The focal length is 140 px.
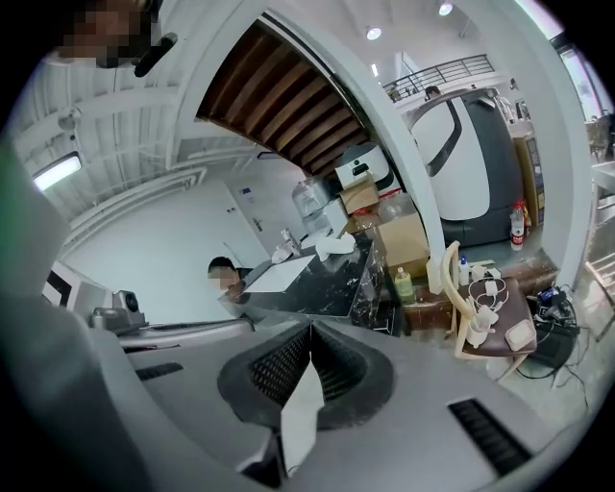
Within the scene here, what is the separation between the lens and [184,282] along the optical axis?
1.837m

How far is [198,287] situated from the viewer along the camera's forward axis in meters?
1.965

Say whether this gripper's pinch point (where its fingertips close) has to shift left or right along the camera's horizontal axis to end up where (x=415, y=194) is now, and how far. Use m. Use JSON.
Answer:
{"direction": "right", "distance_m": 0.574}

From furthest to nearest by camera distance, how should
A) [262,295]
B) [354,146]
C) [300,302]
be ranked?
[354,146]
[262,295]
[300,302]

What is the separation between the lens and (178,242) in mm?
1886

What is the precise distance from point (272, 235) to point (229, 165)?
6.245ft

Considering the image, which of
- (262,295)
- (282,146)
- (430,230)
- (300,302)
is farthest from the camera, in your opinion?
(282,146)

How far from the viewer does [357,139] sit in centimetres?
206.4

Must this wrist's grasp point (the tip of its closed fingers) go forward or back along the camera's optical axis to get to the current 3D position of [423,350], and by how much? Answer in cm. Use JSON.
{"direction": "back", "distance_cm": 5.7}

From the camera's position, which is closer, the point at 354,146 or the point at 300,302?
the point at 300,302

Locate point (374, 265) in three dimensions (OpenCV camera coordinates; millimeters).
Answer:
(216, 67, 472)

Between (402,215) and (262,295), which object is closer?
(262,295)

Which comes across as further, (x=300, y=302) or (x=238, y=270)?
(x=238, y=270)

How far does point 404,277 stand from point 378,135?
2308 millimetres

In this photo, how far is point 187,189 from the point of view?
210.1 centimetres

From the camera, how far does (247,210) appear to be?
2.926 m

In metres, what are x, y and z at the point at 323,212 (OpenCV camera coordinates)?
(0.164, -0.444, 1.898)

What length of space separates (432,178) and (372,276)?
986 millimetres

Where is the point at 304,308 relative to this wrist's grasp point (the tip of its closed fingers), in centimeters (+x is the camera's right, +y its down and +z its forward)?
(-1.2, 11.6, 26.6)

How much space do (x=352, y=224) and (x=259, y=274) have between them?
92.2cm

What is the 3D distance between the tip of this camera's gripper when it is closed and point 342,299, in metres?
0.253

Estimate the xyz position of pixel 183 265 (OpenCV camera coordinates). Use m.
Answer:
(-2.047, 0.312, 1.874)

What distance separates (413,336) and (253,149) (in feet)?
12.324

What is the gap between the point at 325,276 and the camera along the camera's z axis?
0.476m

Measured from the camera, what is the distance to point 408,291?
2.673ft

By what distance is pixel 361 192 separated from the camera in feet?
4.023

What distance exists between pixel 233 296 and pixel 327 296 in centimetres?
70.9
